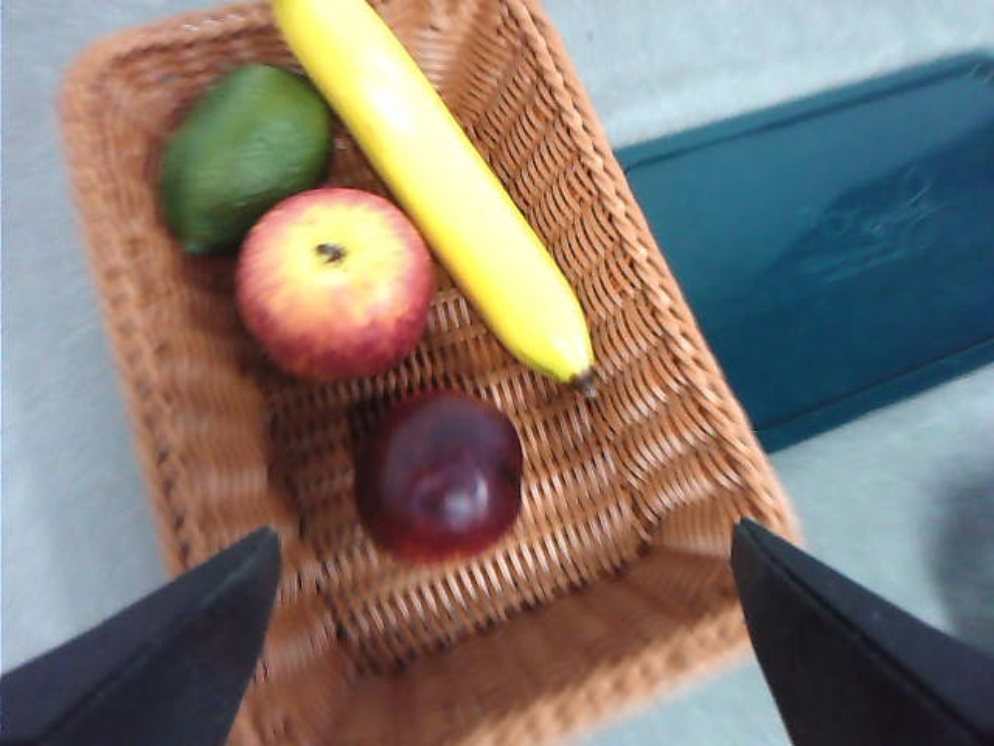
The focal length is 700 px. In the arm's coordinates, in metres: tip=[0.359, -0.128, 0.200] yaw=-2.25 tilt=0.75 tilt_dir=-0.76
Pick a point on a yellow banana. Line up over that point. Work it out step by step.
Yellow banana: pixel (443, 177)
Spot straight below the gripper: (482, 608)
Offset right in the image: about -0.019 m
Offset up in the image: about 0.159 m
Image right, in the arm's axes = (cos(yaw), sin(yaw)) = (cos(-2.25), sin(-2.25)) = (-0.628, -0.778)
Image up, in the arm's axes = (-sin(yaw), cos(yaw)) = (0.778, -0.628)
Move = offset right * image right + offset up * image up = -0.019 * (-0.628, -0.778) + 0.159 * (0.778, -0.628) = (0.136, -0.085) m
Target = tip + move = (0.359, -0.128) + (0.136, -0.085) = (0.495, -0.213) m
Length of the move = sqrt(0.136^2 + (-0.085)^2) = 0.160 m
Lined up to begin with (within 0.02 m)? 0.160 >= 0.02, so no
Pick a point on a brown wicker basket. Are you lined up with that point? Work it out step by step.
Brown wicker basket: pixel (651, 513)
Spot straight below the gripper: (482, 608)
Offset right in the image: about 0.069 m
Offset up in the image: about 0.037 m
Image right, in the arm's axes = (cos(yaw), sin(yaw)) = (cos(-2.25), sin(-2.25)) = (-0.628, -0.778)
Image up, in the arm's axes = (-sin(yaw), cos(yaw)) = (0.778, -0.628)
Move = offset right * image right + offset up * image up = 0.069 * (-0.628, -0.778) + 0.037 * (0.778, -0.628) = (-0.015, -0.077) m
Target = tip + move = (0.359, -0.128) + (-0.015, -0.077) = (0.344, -0.205) m
Length of the move = sqrt((-0.015)^2 + (-0.077)^2) = 0.078 m
Lined up (within 0.02 m)? 0.078 >= 0.02, so no
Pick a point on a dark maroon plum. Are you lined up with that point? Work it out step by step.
Dark maroon plum: pixel (443, 476)
Spot straight below the gripper: (482, 608)
Offset right in the image: about -0.015 m
Offset up in the image: about 0.036 m
Image right, in the arm's axes = (cos(yaw), sin(yaw)) = (cos(-2.25), sin(-2.25)) = (-0.628, -0.778)
Image up, in the arm's axes = (-sin(yaw), cos(yaw)) = (0.778, -0.628)
Move = offset right * image right + offset up * image up = -0.015 * (-0.628, -0.778) + 0.036 * (0.778, -0.628) = (0.037, -0.011) m
Target = tip + move = (0.359, -0.128) + (0.037, -0.011) = (0.396, -0.139) m
Length of the move = sqrt(0.037^2 + (-0.011)^2) = 0.039 m
Lined up (within 0.02 m)? 0.039 >= 0.02, so no
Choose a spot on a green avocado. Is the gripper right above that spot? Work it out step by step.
Green avocado: pixel (244, 149)
Spot straight below the gripper: (482, 608)
Offset right in the image: about -0.094 m
Offset up in the image: about 0.161 m
Image right, in the arm's axes = (cos(yaw), sin(yaw)) = (cos(-2.25), sin(-2.25)) = (-0.628, -0.778)
Image up, in the arm's axes = (-sin(yaw), cos(yaw)) = (0.778, -0.628)
Move = offset right * image right + offset up * image up = -0.094 * (-0.628, -0.778) + 0.161 * (0.778, -0.628) = (0.184, -0.028) m
Target = tip + move = (0.359, -0.128) + (0.184, -0.028) = (0.543, -0.156) m
Length of the move = sqrt(0.184^2 + (-0.028)^2) = 0.186 m
Lined up (within 0.02 m)? 0.186 >= 0.02, so no
